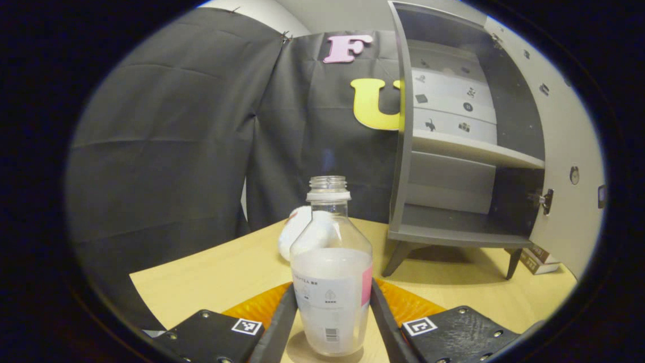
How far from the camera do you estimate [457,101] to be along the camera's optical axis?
487mm

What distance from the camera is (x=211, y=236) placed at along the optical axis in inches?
31.82

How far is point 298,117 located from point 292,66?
443 millimetres

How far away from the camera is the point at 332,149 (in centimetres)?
88.8

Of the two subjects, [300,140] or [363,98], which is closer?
[363,98]

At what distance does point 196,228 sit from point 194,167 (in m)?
0.343

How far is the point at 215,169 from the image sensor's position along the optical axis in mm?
809

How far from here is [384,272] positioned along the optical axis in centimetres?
36.4

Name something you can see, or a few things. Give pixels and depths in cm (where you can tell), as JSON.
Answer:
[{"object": "table", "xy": [210, 274], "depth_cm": 30.4}, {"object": "cabinet", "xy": [460, 155]}, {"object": "bottle", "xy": [331, 280], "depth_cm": 9.5}]

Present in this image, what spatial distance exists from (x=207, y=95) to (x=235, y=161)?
1.467 ft

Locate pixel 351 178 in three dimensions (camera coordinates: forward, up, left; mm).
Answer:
(866, 16, -139)

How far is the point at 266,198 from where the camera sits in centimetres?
105.0

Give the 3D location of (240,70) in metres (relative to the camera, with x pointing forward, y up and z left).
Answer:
(0.797, 0.748, 0.492)

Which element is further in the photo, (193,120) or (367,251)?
(193,120)

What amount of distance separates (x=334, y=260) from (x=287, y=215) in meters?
0.976

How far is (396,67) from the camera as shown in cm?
74.7

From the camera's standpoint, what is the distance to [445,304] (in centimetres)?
21.9

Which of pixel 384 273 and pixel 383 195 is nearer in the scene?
pixel 384 273
